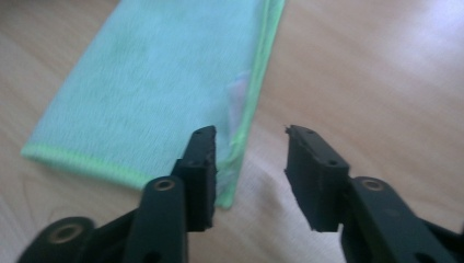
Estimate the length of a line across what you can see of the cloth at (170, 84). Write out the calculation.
Actual size ≈ 12.9 cm
Endpoints: (79, 60), (255, 106)
Size in pixels = √((255 − 79)² + (106 − 60)²) = 182 px
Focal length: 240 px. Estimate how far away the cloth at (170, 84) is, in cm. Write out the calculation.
Depth = focal length × actual size / size in pixels = 240 × 12.9 / 182 = 17.0 cm
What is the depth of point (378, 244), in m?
0.050
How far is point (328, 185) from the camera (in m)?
0.072
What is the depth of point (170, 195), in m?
0.065
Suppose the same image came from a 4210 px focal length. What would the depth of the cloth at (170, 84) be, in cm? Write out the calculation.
Depth = focal length × actual size / size in pixels = 4210 × 12.9 / 182 = 298.4 cm
